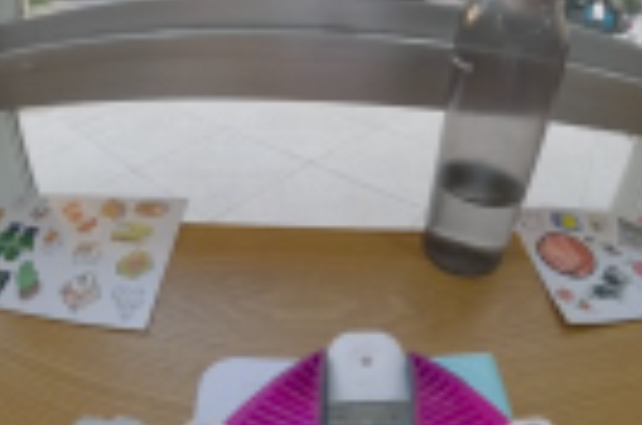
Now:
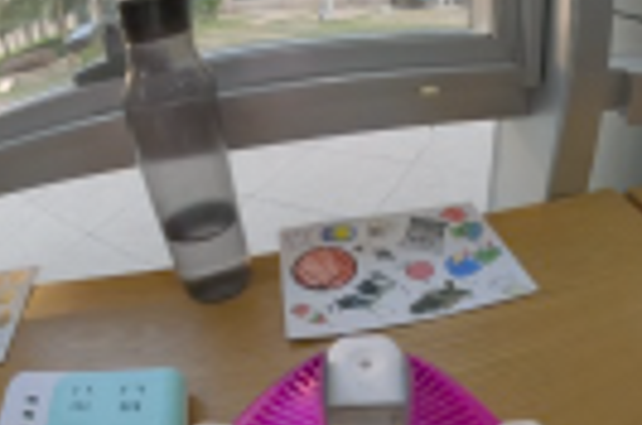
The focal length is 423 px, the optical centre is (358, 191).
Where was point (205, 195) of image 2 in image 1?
[524, 156]
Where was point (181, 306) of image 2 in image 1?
[428, 276]
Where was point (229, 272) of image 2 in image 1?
[499, 245]
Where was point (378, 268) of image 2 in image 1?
[612, 262]
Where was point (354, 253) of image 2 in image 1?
[587, 244]
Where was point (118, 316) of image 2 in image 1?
[342, 280]
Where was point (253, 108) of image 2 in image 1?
[517, 74]
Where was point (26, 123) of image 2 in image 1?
[215, 14]
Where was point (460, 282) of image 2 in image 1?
out of view
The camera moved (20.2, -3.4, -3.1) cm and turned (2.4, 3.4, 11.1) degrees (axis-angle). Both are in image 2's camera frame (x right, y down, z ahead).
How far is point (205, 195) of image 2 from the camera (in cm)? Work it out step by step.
In image 1: (524, 156)
Lens distortion: too large to triangulate
Estimated depth ≈ 30.1 cm
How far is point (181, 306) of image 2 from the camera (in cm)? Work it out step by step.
In image 1: (428, 276)
Lens distortion: too large to triangulate
Estimated depth ≈ 34.1 cm
